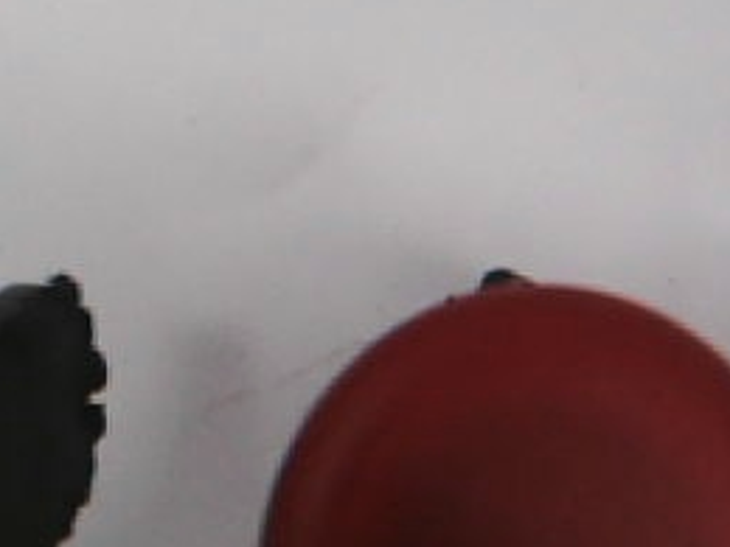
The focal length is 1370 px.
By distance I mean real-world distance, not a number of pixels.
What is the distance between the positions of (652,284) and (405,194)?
0.03 meters

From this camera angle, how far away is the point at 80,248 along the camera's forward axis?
6.93 inches

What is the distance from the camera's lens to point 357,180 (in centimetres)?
17.6

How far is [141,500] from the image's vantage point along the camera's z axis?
0.17 m

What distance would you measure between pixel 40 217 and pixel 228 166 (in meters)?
0.02

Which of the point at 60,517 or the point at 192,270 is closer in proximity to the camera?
the point at 60,517

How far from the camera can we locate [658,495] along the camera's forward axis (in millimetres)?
97

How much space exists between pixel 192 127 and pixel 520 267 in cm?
4.5

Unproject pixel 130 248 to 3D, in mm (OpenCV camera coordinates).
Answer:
(-29, -3, 176)

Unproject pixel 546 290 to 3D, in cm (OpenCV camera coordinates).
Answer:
(1.3, 0.1, 10.1)

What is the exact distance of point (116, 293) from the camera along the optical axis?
175 mm

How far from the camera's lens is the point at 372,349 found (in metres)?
0.10

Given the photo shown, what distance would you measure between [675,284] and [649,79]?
0.088 ft

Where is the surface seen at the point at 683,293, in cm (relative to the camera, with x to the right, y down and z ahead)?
(4.0, 0.3, 17.2)

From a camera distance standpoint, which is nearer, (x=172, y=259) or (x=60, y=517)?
(x=60, y=517)

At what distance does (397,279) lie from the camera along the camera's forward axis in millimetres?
174

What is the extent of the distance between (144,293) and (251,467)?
2.5 cm

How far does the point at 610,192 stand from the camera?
17.4 centimetres

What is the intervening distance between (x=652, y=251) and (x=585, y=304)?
0.249 feet

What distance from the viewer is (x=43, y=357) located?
110mm

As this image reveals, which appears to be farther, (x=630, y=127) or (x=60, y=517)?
(x=630, y=127)
